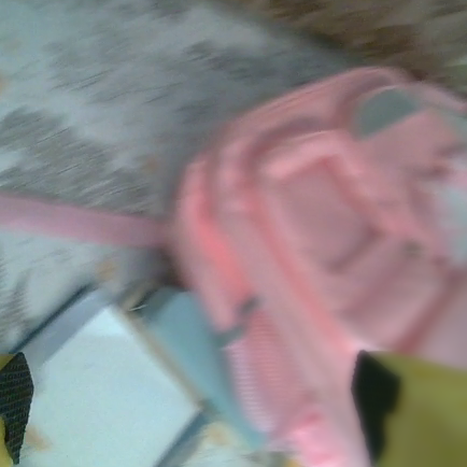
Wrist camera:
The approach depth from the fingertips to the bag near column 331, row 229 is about 198 mm.
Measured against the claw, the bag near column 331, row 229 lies right.
